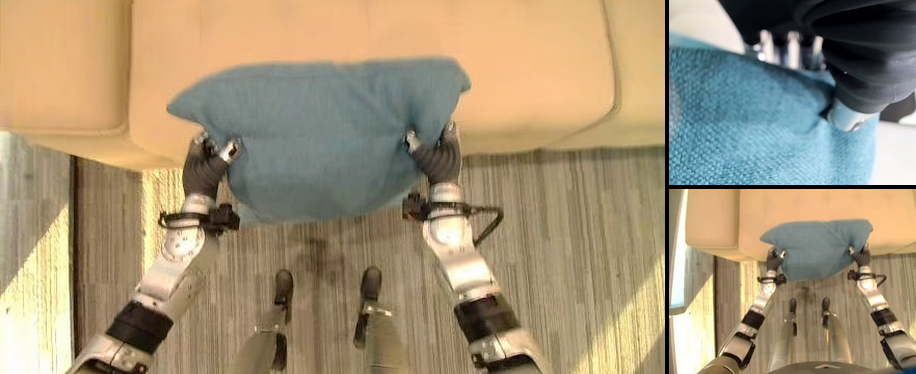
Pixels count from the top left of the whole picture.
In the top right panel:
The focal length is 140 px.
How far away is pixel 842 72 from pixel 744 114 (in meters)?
0.061

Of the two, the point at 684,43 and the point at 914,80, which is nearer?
the point at 914,80

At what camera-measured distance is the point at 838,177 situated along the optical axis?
0.334 feet

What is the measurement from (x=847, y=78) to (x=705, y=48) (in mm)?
76

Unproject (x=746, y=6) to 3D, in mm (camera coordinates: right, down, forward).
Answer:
(-24, -46, 76)

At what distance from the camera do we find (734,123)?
0.083m

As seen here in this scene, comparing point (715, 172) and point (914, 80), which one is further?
point (715, 172)

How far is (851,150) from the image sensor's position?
105 millimetres

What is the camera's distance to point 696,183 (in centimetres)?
7.7

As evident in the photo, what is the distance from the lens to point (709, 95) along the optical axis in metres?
0.081

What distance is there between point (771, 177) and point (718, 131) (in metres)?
0.043

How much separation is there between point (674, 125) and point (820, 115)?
0.276 ft

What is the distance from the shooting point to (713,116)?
0.266 feet

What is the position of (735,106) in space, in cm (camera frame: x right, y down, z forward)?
(-3.3, 0.9, 8.4)

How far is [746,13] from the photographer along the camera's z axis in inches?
3.17

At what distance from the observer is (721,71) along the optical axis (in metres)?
0.080

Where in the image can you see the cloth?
(787, 127)
